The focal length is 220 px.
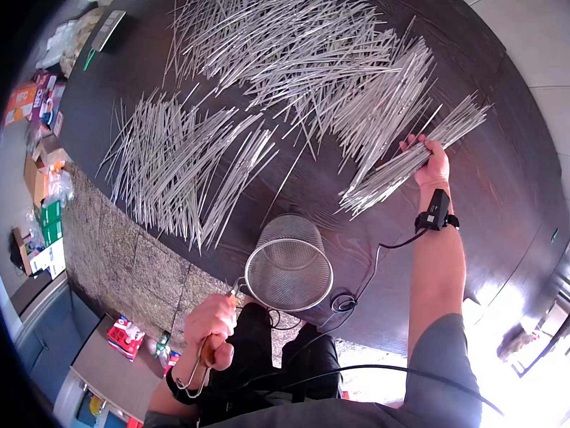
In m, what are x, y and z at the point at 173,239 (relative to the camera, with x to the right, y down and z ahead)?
(-0.310, 0.068, 0.547)

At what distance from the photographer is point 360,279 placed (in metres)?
0.57

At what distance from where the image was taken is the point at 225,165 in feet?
1.59

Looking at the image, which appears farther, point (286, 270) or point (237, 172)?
point (286, 270)

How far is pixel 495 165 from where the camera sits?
0.41 metres

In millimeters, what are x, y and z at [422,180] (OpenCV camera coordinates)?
(284, -73, 389)

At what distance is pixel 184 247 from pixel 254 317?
28.8cm

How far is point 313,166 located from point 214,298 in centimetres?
33.3

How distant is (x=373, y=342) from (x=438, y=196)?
604mm

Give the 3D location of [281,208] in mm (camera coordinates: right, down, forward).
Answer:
(-8, -12, 507)

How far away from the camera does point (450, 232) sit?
0.29 m

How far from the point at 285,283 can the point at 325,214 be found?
0.606 ft

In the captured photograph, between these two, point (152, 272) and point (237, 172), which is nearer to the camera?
point (237, 172)

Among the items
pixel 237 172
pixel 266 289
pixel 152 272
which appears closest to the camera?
pixel 266 289

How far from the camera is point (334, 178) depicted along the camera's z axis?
18.79 inches

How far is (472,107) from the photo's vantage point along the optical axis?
0.31m

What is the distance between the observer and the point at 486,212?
47.3 cm

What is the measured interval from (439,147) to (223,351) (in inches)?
20.10

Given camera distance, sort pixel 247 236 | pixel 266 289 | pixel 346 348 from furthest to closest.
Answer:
pixel 346 348
pixel 247 236
pixel 266 289

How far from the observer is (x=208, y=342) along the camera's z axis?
227 mm

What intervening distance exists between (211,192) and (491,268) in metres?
0.98

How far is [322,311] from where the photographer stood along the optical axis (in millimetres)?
606
